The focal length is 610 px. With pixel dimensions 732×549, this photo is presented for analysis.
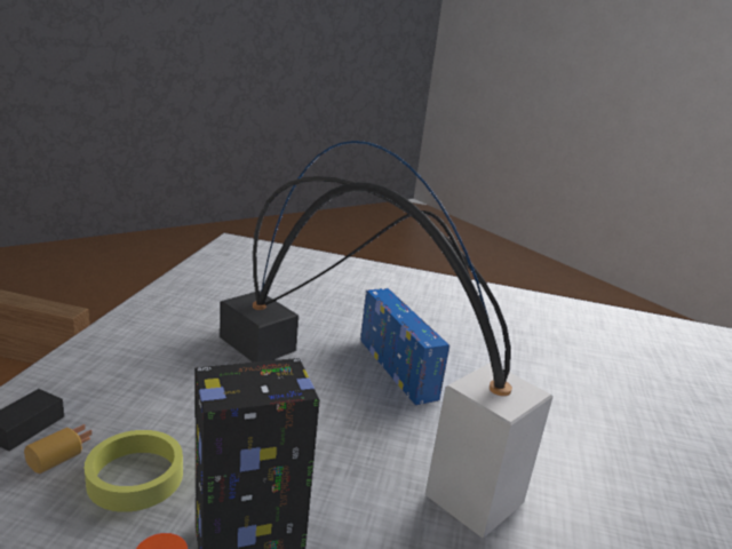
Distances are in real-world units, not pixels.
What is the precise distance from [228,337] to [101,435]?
9.26 inches

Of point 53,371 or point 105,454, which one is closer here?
point 105,454

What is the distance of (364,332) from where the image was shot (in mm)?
906

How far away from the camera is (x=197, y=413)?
49.4 cm

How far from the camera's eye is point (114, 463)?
2.067 ft

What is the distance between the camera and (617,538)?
611 mm

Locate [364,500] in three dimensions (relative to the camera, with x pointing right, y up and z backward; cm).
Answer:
(-0.2, -23.1, -62.1)

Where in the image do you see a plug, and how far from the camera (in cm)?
(55, 448), 60.7 cm

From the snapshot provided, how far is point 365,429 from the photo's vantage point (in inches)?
28.62

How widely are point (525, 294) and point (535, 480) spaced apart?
1.734 feet

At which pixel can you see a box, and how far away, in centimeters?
(404, 345), 79.6 centimeters

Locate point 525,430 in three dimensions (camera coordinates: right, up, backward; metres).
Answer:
(0.149, -0.146, -0.567)

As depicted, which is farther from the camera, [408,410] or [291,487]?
[408,410]

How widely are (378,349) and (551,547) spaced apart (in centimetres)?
35.9

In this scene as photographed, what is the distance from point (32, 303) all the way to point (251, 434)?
2.205 metres

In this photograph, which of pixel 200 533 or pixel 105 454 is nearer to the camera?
pixel 200 533

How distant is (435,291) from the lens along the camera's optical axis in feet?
3.687

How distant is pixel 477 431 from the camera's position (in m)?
0.566

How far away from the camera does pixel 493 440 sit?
55.4 cm
